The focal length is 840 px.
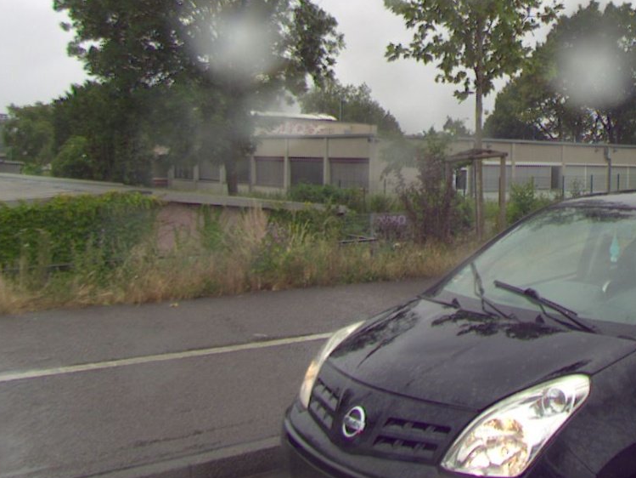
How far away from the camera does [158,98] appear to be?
33.1 metres

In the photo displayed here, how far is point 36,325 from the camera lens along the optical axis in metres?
7.29

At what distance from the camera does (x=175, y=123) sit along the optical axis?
3290cm

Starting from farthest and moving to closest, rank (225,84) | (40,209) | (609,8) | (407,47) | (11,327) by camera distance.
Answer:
1. (609,8)
2. (225,84)
3. (40,209)
4. (407,47)
5. (11,327)

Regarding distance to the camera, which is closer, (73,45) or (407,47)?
(407,47)

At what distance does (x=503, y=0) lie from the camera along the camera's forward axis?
38.5 ft

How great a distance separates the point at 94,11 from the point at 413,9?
73.0 ft

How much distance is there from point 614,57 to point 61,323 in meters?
67.6

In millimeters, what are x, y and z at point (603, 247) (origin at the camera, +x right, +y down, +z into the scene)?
(1524, 49, 4350)

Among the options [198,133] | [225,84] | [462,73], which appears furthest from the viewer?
[225,84]

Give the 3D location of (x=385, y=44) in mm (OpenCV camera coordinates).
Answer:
(984, -2701, 12035)

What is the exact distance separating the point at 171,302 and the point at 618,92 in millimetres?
71740

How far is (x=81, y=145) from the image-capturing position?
5957cm

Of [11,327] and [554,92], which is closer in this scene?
[11,327]

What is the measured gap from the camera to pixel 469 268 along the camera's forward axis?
3983 mm

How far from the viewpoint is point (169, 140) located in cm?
3373

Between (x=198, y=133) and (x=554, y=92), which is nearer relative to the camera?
(x=198, y=133)

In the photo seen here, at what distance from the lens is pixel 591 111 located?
7519 cm

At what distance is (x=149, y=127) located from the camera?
38.6 m

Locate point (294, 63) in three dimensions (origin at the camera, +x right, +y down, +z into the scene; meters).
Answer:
(-1.08, -7.97, 39.94)

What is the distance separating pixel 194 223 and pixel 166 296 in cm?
1269

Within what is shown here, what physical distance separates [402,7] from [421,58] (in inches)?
64.0

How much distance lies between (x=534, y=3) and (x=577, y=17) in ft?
211
